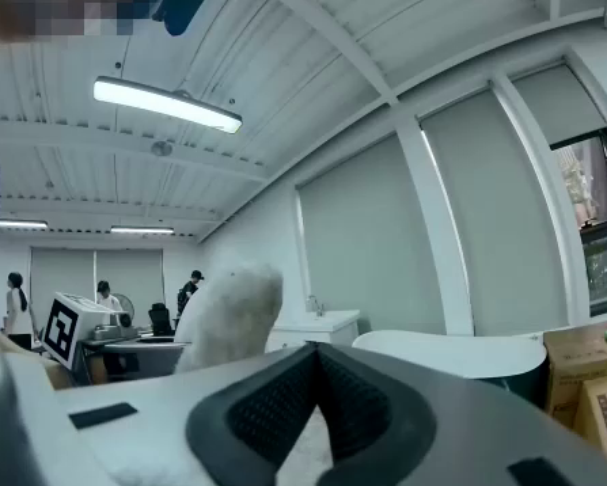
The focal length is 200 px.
Not the pixel distance, the real one: how far is the point at (368, 288) from the point at (241, 160)? Roughly is fine.
Answer:
2.1 meters
How far is the point at (443, 280) away from the point at (136, 296)? Roughly is fine.
Answer:
5.4 meters
Estimate the camera's range to the point at (489, 251). Roughly is fine.
Answer:
1.2 meters
Work out how far the point at (503, 201) is from the camera's viewpoint. Roughly is fine.
Answer:
1.1 meters
What's the depth of the point at (443, 280) in this frame? Roughly is fine.
Answer:
1.4 meters
